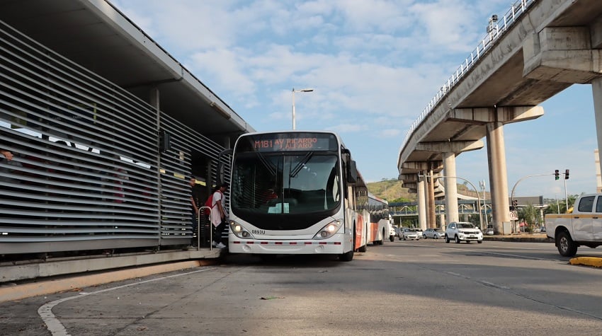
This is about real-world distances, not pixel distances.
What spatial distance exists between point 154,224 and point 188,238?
89.4 inches

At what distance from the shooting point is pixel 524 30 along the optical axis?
27.5 m

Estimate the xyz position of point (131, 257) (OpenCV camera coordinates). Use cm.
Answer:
(-317, 168, 948)

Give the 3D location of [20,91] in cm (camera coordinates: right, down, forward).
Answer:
(-393, -107, 709)

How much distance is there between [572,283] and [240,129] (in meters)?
11.7

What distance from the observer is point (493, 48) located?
31.9 meters

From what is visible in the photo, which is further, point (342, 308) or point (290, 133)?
point (290, 133)

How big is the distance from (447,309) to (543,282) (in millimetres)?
3525

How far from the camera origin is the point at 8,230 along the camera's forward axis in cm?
658

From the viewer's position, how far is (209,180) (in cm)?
1622

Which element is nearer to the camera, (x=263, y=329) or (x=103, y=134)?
(x=263, y=329)

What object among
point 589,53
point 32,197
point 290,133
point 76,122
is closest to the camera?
point 32,197

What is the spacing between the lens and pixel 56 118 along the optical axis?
8.26 m

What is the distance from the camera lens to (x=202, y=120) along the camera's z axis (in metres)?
16.1

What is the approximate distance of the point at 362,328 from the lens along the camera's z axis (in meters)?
4.72

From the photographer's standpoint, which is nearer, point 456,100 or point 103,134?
point 103,134

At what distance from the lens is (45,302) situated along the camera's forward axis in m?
6.05

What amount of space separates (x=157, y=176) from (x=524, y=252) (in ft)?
45.4

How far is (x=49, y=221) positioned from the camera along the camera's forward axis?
299 inches

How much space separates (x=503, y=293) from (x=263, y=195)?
615 centimetres

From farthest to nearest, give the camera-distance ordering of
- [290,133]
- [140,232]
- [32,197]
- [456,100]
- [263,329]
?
[456,100]
[290,133]
[140,232]
[32,197]
[263,329]

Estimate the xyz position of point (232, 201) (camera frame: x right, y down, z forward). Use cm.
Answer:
(-162, 80, 1198)

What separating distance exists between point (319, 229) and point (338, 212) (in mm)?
606
